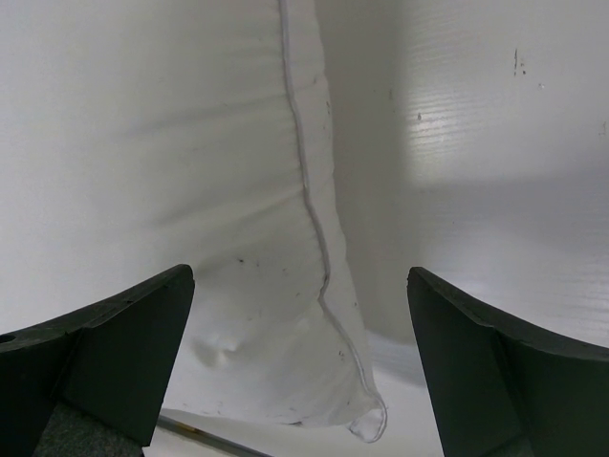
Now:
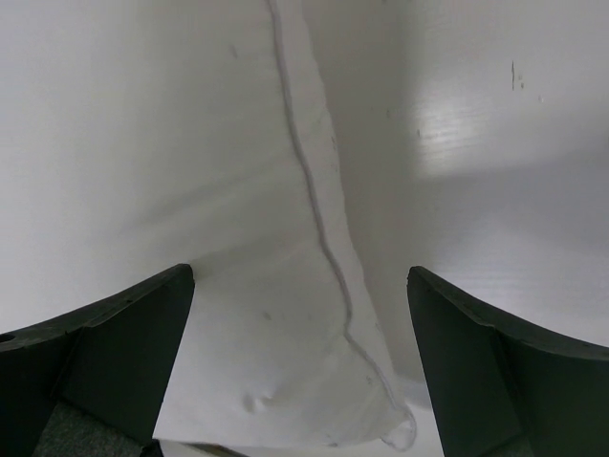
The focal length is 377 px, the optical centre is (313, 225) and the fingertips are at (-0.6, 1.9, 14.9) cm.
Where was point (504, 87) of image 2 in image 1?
[505, 72]
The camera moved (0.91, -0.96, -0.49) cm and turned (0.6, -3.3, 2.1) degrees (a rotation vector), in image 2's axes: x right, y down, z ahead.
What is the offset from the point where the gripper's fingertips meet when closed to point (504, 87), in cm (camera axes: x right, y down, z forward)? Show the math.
In image 1: (505, 72)
Lens distortion: small
Without the rotation = (505, 72) rotated by (-0.6, 3.3, -2.1) degrees = (526, 64)
Parallax in y = 64 - 87 = -23 px
Pixels from centre = 64 - 225 = -161 px
Depth = (focal length · move down - pixels from centre · move ahead) / parallax = (377 · (-0.96) - (-161) · (-0.49)) / (-23) = (-361.92 - 78.89) / (-23) = -440.81 / (-23) = 19.2 cm
Right of the camera ≈ 9.9 cm
Down from the camera ≈ -7.1 cm
From the fingertips = (right, down, depth) - fingertips = (9.9, -7.1, 19.2) - (-0.6, 1.9, 14.9) = (10.5, -9.0, 4.3) cm
Would closing now pinch that exact spot? no
